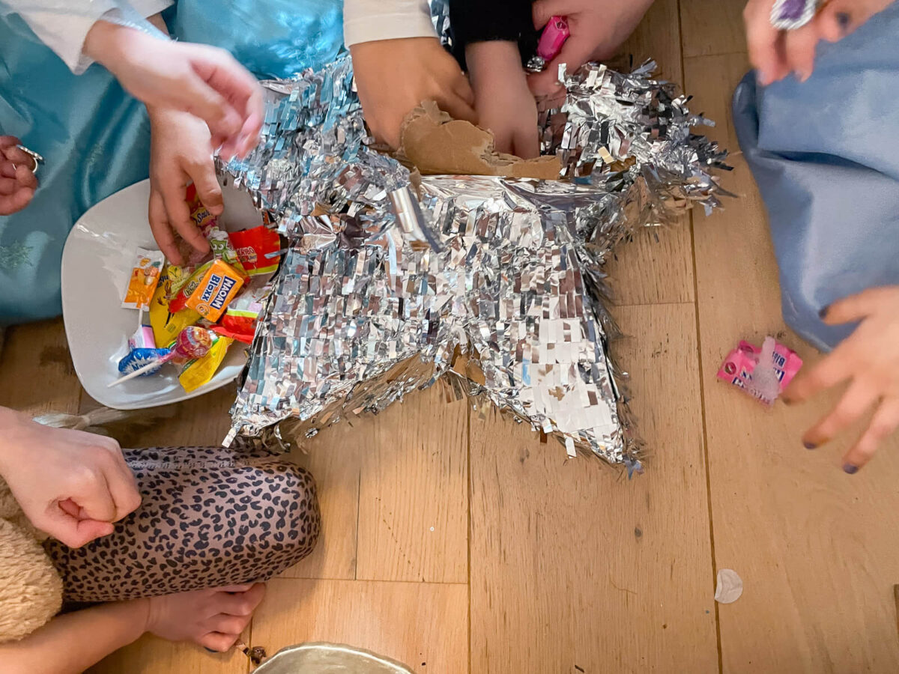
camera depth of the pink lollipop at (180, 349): 759 mm
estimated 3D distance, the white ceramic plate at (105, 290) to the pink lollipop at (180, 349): 92 mm
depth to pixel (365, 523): 779 mm
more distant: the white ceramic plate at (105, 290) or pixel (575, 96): the white ceramic plate at (105, 290)
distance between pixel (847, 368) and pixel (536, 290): 220 mm
